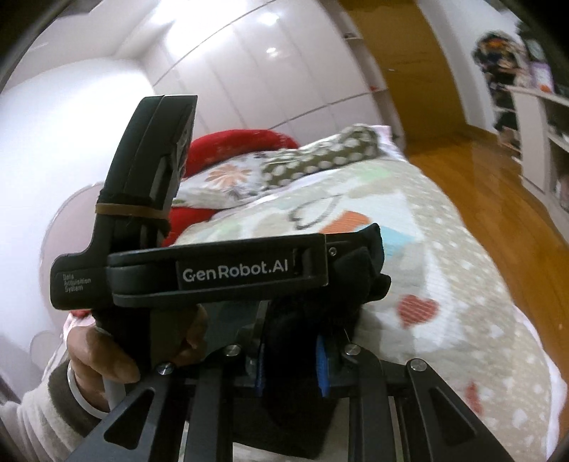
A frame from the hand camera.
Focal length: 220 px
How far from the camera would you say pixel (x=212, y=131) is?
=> 2.081 m.
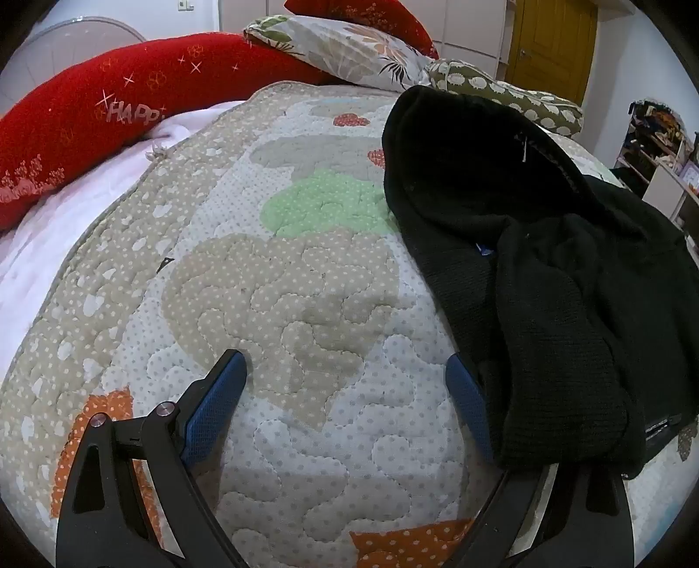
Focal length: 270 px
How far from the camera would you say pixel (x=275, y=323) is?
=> 0.117 m.
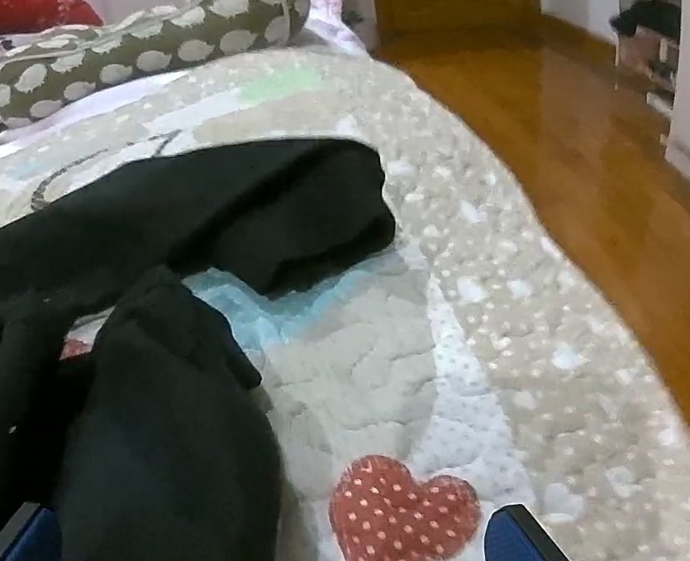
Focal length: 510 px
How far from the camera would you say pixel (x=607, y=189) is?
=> 1.310 m.
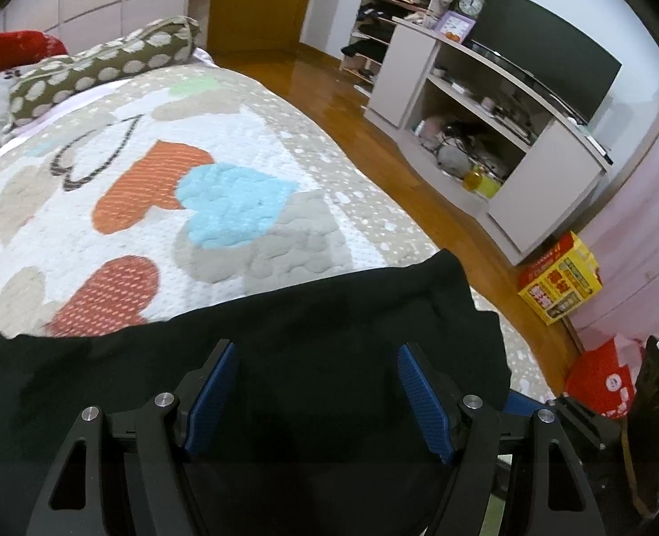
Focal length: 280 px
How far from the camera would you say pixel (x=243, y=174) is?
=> 0.215 m.
